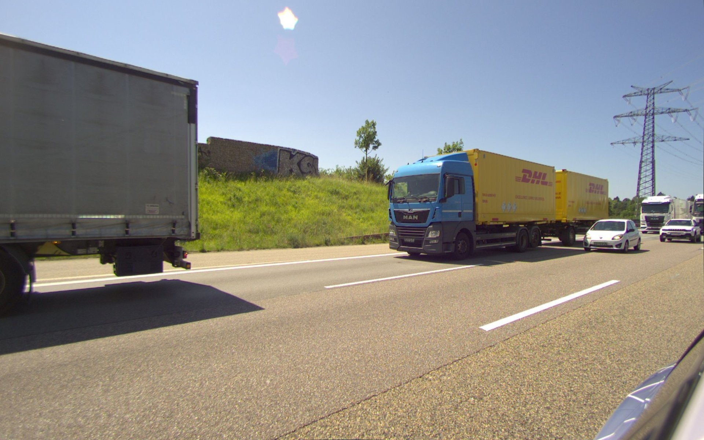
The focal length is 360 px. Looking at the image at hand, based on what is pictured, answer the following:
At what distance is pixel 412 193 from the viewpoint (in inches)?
565

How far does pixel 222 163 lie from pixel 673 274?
2402 cm

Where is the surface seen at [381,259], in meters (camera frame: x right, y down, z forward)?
(1.21, 1.47, 12.82)

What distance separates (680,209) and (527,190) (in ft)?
111

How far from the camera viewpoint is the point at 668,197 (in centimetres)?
3694

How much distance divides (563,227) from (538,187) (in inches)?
214

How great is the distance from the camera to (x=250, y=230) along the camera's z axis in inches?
788

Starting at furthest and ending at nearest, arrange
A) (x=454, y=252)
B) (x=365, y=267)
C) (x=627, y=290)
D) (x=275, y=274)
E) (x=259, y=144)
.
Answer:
(x=259, y=144), (x=454, y=252), (x=365, y=267), (x=275, y=274), (x=627, y=290)

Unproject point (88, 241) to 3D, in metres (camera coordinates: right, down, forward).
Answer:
(-4.44, 0.43, 6.26)

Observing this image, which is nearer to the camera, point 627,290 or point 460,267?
point 627,290

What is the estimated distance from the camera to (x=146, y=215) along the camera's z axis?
250 inches

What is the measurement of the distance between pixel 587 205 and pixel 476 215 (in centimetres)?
1188

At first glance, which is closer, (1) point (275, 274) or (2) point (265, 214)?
(1) point (275, 274)

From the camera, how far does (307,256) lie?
13335 millimetres

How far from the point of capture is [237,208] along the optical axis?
21.9 m

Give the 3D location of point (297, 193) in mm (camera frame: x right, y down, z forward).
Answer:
(-3504, -1515, 25917)

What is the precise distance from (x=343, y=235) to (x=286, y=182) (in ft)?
22.8

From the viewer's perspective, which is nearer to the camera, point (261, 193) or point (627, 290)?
point (627, 290)

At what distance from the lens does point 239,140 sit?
85.7 feet

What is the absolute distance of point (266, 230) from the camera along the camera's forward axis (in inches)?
811

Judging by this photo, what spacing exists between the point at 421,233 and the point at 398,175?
2404mm

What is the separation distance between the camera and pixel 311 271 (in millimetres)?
9892

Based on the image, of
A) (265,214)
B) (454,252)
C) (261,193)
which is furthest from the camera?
(261,193)
